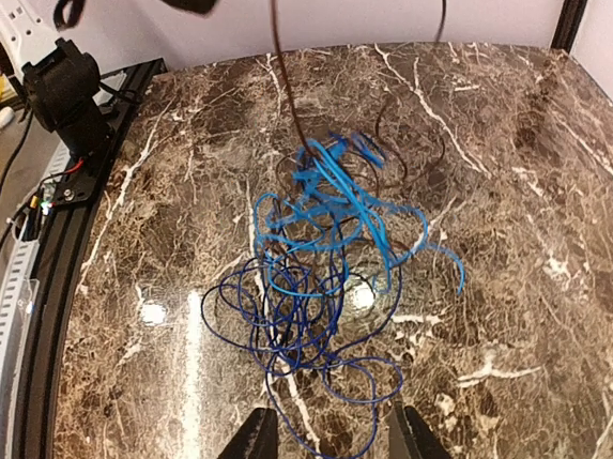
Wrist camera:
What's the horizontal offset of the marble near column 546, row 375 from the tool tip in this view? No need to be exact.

right 166mm

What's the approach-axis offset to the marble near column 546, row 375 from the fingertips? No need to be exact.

108mm

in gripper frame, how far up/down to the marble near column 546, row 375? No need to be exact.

down 113mm

